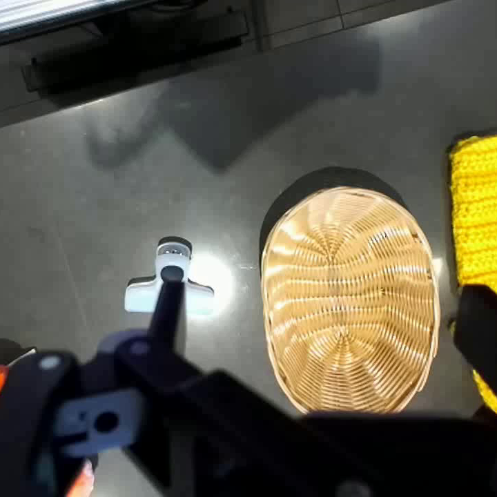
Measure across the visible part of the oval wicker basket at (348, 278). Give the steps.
Real size ≈ 15.8 cm
Opposite edges: (264, 303), (438, 296)
Size in pixels = √((438 − 264)² + (303 − 296)²) = 174 px
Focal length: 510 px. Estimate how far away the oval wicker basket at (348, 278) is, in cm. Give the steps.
Distance = focal length × real size / size in pixels = 510 × 15.8 / 174 = 46.3 cm
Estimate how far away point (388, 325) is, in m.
0.513
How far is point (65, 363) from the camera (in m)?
0.107
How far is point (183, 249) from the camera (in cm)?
48.9
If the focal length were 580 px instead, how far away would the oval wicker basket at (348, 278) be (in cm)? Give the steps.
Distance = focal length × real size / size in pixels = 580 × 15.8 / 174 = 52.7 cm
